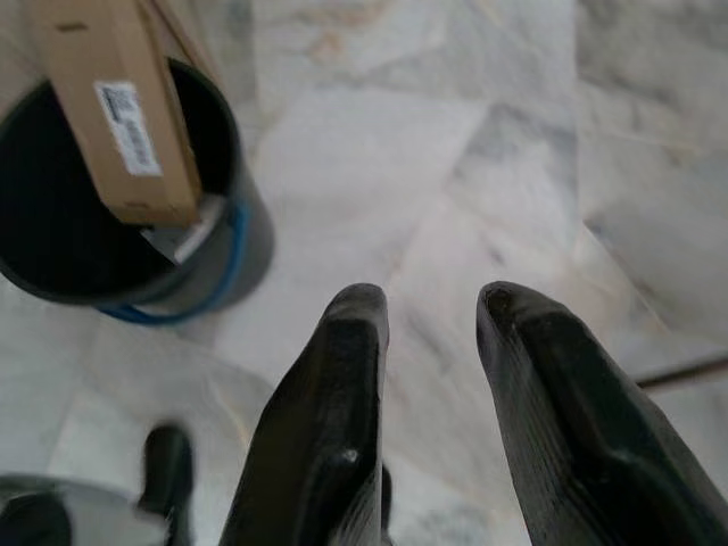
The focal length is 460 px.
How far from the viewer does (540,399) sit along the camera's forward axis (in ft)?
0.212

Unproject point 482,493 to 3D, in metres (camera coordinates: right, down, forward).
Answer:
(0.179, 0.328, 0.668)

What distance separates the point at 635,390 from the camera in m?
0.062

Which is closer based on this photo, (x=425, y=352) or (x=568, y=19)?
(x=425, y=352)

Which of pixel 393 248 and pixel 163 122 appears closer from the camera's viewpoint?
pixel 163 122

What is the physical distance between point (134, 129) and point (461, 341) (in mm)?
520

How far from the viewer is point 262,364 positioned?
2.356 ft

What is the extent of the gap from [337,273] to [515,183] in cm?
32.6

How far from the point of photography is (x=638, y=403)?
0.198ft

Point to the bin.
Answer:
(108, 228)

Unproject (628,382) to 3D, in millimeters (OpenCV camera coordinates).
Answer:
(37, 16, 63)

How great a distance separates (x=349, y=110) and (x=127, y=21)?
16.08 inches

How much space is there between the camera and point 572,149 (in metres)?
0.776

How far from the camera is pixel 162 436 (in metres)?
0.575

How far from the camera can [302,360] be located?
0.066m

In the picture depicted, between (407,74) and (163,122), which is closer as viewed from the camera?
(163,122)

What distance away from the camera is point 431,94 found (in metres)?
0.789

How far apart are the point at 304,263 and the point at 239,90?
0.339 metres
